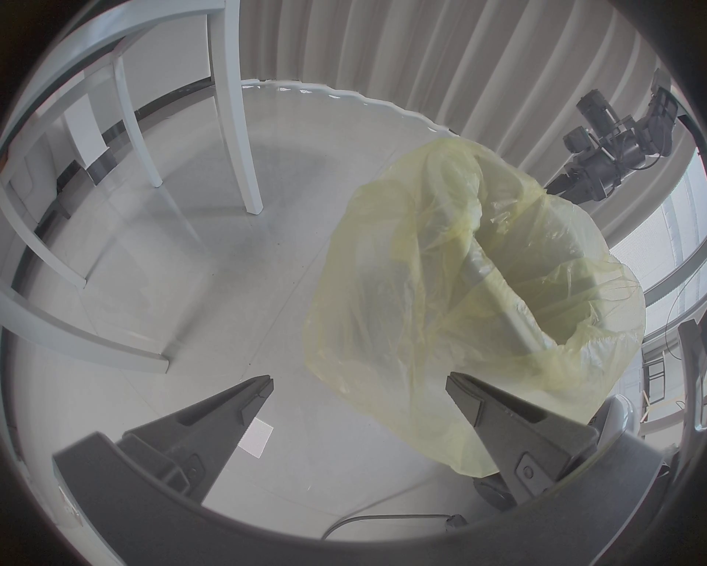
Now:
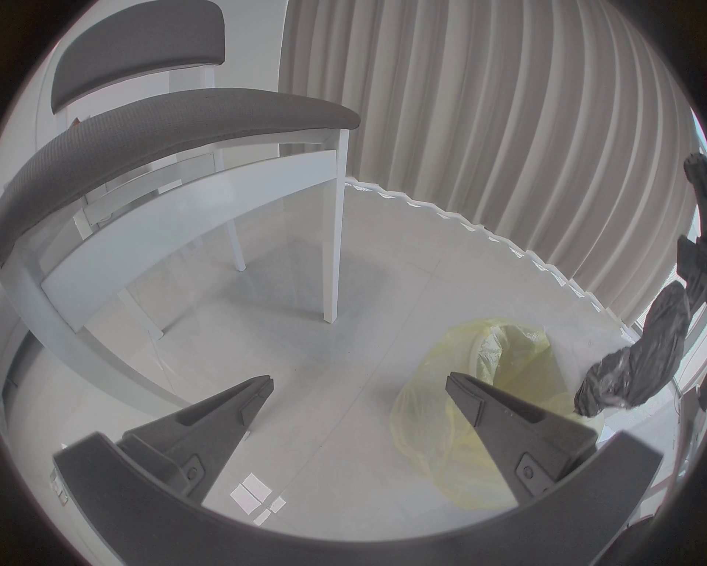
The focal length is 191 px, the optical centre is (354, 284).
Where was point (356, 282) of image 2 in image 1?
[291, 170]
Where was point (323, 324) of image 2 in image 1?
[247, 217]
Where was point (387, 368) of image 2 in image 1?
[327, 257]
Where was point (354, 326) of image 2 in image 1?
[286, 215]
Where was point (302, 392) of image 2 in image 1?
[222, 299]
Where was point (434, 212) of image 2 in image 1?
[391, 110]
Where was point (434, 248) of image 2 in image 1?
[389, 140]
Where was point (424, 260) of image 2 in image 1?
[375, 149]
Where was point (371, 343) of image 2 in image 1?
[307, 231]
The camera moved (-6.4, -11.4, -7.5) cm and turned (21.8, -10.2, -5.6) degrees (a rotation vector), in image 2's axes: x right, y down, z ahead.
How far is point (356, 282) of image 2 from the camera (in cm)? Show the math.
Match in image 1: (291, 170)
Lens distortion: too large to triangulate
Estimated depth ≈ 62.1 cm
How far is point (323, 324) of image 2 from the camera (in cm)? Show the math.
Match in image 1: (247, 217)
Lens distortion: too large to triangulate
Estimated depth ≈ 49.3 cm
